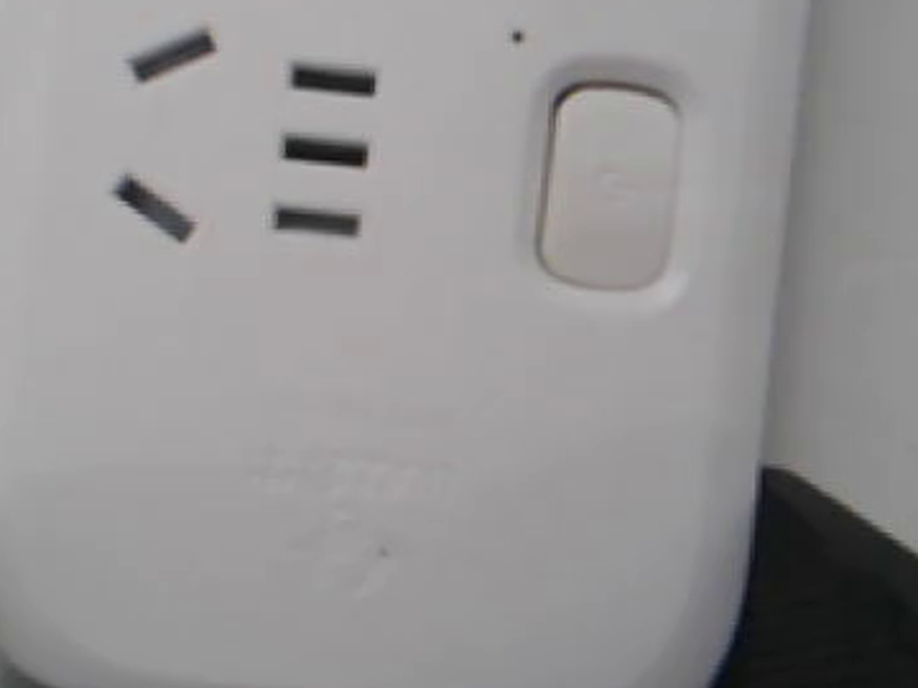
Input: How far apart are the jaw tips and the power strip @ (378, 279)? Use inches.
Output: 1.4
